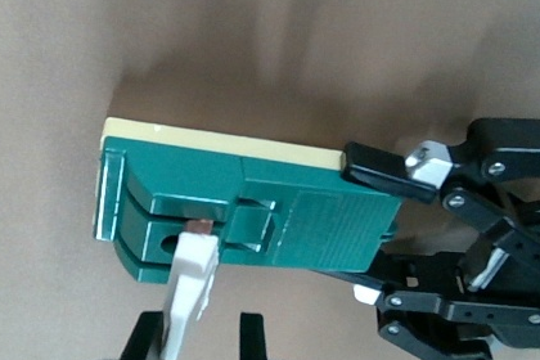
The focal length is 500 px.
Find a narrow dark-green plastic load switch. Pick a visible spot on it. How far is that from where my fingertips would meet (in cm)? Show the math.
Where the fingertips would meet: pixel (205, 343), depth ~ 16.4 cm
Narrow dark-green plastic load switch: pixel (282, 208), depth ~ 19.1 cm
Forward = object depth - fingertip depth = 19.1 - 16.4 = 2.7 cm
Right of the fingertips ~ 2.8 cm
Down from the fingertips ~ -4.2 cm
Straight-line distance = sqrt(forward**2 + right**2 + down**2) = sqrt(2.7**2 + 2.8**2 + (-4.2)**2) = 5.7 cm
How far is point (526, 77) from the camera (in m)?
0.211
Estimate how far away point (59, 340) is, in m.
0.253
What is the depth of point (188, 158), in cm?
18.4
